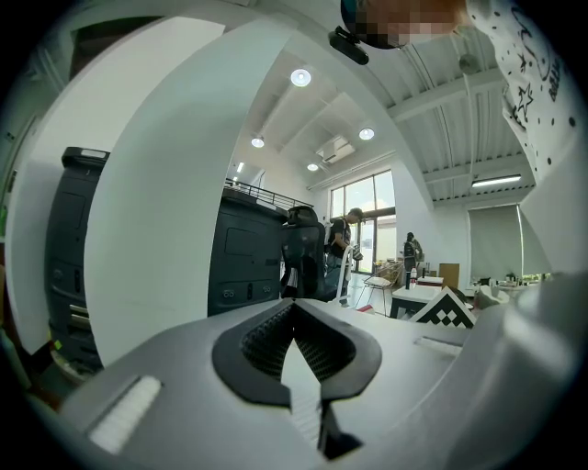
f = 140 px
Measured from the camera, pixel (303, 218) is 108.6 cm away.
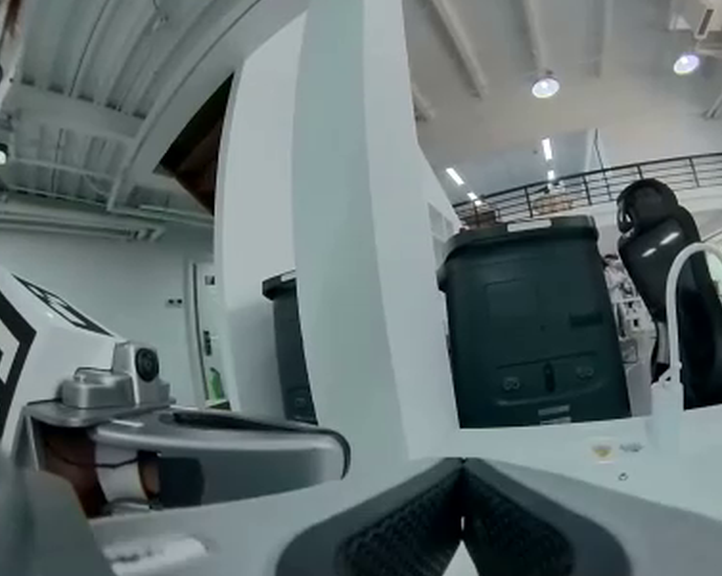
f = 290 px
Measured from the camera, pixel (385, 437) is 47.1 cm away.
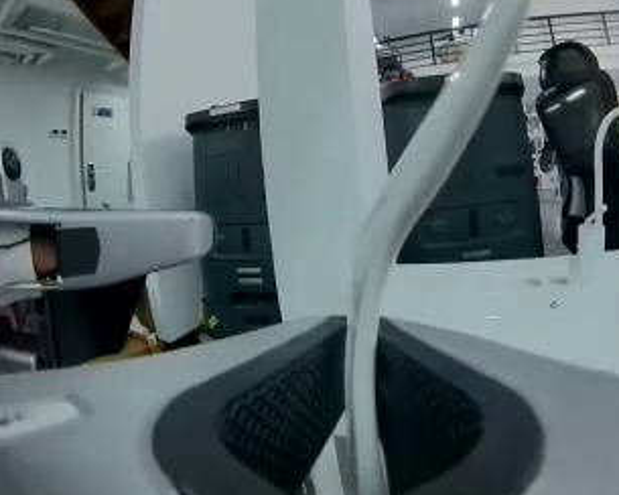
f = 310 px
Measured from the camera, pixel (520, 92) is 75.9 cm away.
